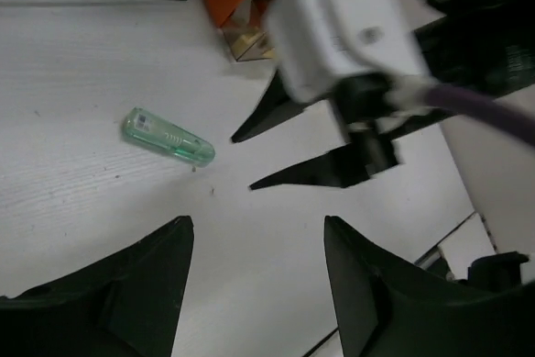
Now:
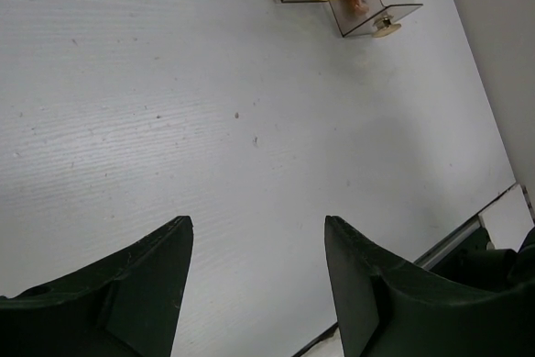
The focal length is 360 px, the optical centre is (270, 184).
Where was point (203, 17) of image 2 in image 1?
[161, 81]
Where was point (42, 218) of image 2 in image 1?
[0, 281]
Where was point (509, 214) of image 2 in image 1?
[468, 242]
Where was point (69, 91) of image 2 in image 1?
[30, 158]
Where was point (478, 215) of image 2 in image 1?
[438, 245]
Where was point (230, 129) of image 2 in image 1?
[187, 183]
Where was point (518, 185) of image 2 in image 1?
[476, 214]
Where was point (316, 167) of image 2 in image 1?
[273, 212]
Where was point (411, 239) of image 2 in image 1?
hidden
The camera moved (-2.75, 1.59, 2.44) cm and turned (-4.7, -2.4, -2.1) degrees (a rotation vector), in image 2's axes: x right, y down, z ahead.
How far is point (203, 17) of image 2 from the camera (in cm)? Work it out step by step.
Same point in image 1: (161, 81)
Lens distortion: small
Corrected for the turn = (161, 81) rotated by (4.7, 2.4, 2.1) degrees = (179, 46)
Disparity in y = 46 − 17 = 29 px
Pixels from centre = 46 − 184 = -138 px
Depth = (focal length × move down − pixels from centre × move ahead) / disparity = (360 × 1.59 − (-138) × 2.44) / 29 = (572.4 − (-336.72)) / 29 = 909.12 / 29 = 31.3 cm
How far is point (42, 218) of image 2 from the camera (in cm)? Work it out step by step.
Same point in image 1: (0, 281)
Lens distortion: small
Corrected for the turn = (0, 281) rotated by (4.7, 2.4, 2.1) degrees = (24, 238)
Disparity in y = 238 − 218 = 20 px
Pixels from centre = 238 − 184 = 54 px
Depth = (focal length × move down − pixels from centre × move ahead) / disparity = (360 × 1.59 − 54 × 2.44) / 20 = (572.4 − 131.76) / 20 = 440.64 / 20 = 22.0 cm
